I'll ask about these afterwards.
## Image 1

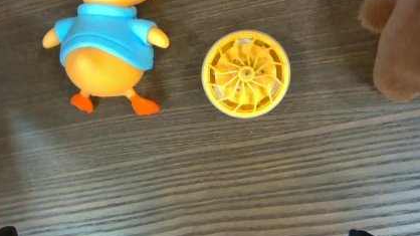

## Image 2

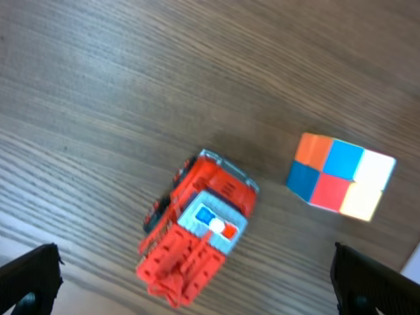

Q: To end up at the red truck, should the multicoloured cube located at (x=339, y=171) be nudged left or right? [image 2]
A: left
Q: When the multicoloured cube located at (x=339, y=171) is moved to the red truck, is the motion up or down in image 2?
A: down
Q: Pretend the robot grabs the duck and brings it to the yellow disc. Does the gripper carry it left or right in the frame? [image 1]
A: right
